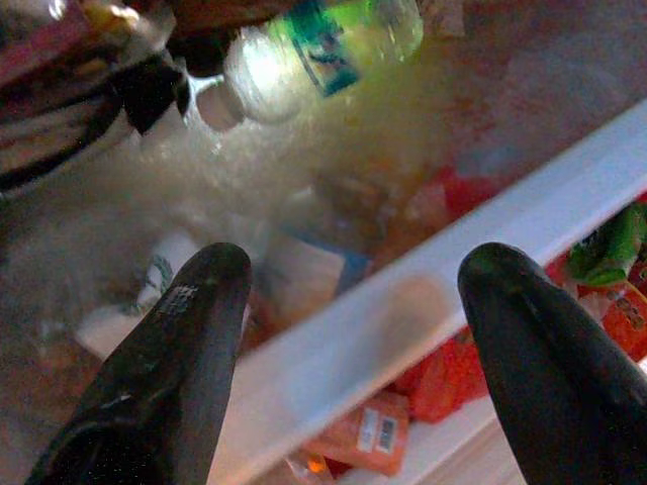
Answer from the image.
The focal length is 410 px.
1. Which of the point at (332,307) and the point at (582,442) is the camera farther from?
The point at (332,307).
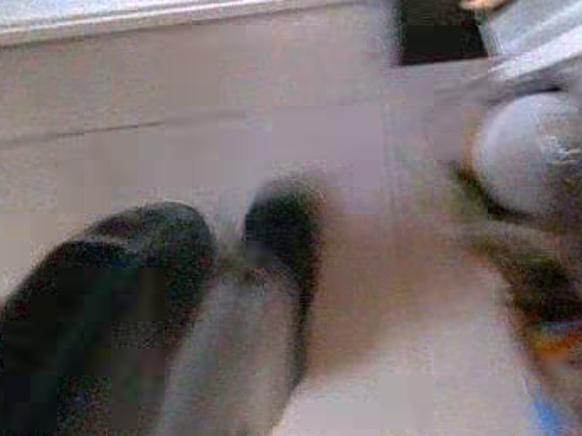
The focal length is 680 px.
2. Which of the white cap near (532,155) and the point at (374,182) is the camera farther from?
The point at (374,182).
